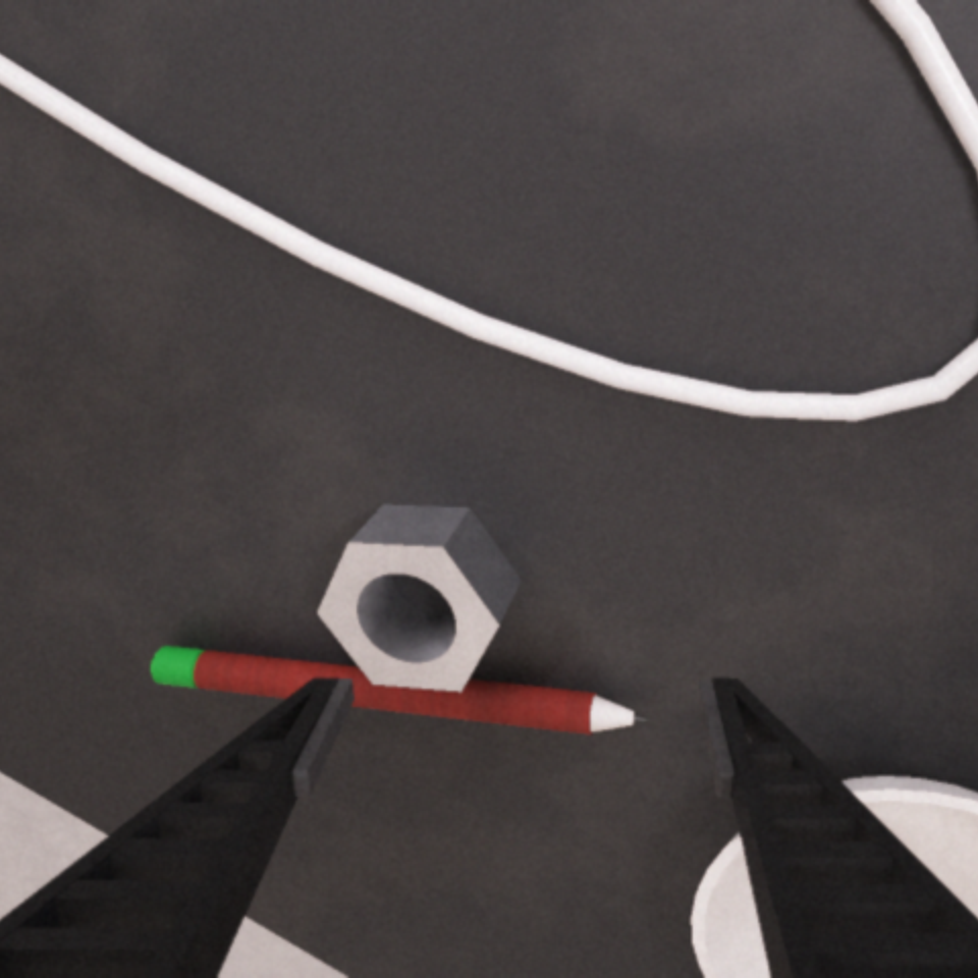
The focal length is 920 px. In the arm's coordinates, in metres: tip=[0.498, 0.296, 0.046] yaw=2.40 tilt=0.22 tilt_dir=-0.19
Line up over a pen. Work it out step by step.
Pen: pixel (465, 703)
Spot straight below the gripper: (601, 504)
Offset right in the picture: about -0.033 m
Offset up in the picture: about -0.054 m
Picture right, in the arm's axes = (cos(yaw), sin(yaw)) = (cos(2.40), sin(2.40)) = (-0.737, 0.675)
Picture up, in the arm's axes = (-sin(yaw), cos(yaw)) = (-0.675, -0.737)
Move = offset right * picture right + offset up * picture up = -0.033 * (-0.737, 0.675) + (-0.054) * (-0.675, -0.737) = (0.061, 0.018) m
Goal = tip + move = (0.498, 0.296) + (0.061, 0.018) = (0.559, 0.314) m
Distance to move = sqrt(0.061^2 + 0.018^2) = 0.064 m
Lined up to begin with (within 0.02 m)? 0.064 >= 0.02, so no
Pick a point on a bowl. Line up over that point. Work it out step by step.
Bowl: pixel (972, 862)
Spot straight below the gripper: (601, 504)
Offset right in the picture: about 0.095 m
Offset up in the picture: about -0.088 m
Picture right, in the arm's axes = (cos(yaw), sin(yaw)) = (cos(2.40), sin(2.40)) = (-0.737, 0.675)
Picture up, in the arm's axes = (-sin(yaw), cos(yaw)) = (-0.675, -0.737)
Move = offset right * picture right + offset up * picture up = 0.095 * (-0.737, 0.675) + (-0.088) * (-0.675, -0.737) = (-0.011, 0.129) m
Goal = tip + move = (0.498, 0.296) + (-0.011, 0.129) = (0.487, 0.425) m
Distance to move = sqrt((-0.011)^2 + 0.129^2) = 0.129 m
Lined up to begin with (within 0.02 m)? 0.129 >= 0.02, so no
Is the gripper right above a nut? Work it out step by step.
Nut: pixel (396, 624)
Spot straight below the gripper: (601, 504)
Offset right in the picture: about -0.049 m
Offset up in the picture: about -0.033 m
Picture right, in the arm's axes = (cos(yaw), sin(yaw)) = (cos(2.40), sin(2.40)) = (-0.737, 0.675)
Picture up, in the arm's axes = (-sin(yaw), cos(yaw)) = (-0.675, -0.737)
Move = offset right * picture right + offset up * picture up = -0.049 * (-0.737, 0.675) + (-0.033) * (-0.675, -0.737) = (0.058, -0.009) m
Goal = tip + move = (0.498, 0.296) + (0.058, -0.009) = (0.556, 0.287) m
Distance to move = sqrt(0.058^2 + (-0.009)^2) = 0.059 m
Lined up (within 0.02 m)? 0.059 >= 0.02, so no
